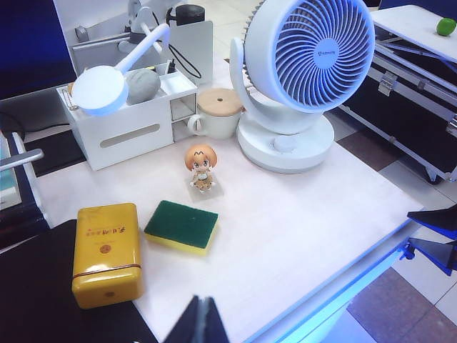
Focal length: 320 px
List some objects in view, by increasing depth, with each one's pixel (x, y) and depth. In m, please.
1. white desk lamp: [100, 90], 0.385 m
2. yellow tin box: [107, 270], 0.426 m
3. black desk mat: [38, 304], 0.448 m
4. black monitor: [35, 60], 0.484 m
5. white fan: [296, 61], 0.518 m
6. green and yellow sponge: [182, 227], 0.521 m
7. anime figurine: [199, 158], 0.553 m
8. gray round object: [143, 84], 0.595 m
9. white storage box: [130, 131], 0.631 m
10. black desk mat: [61, 150], 0.680 m
11. white mug: [203, 123], 0.702 m

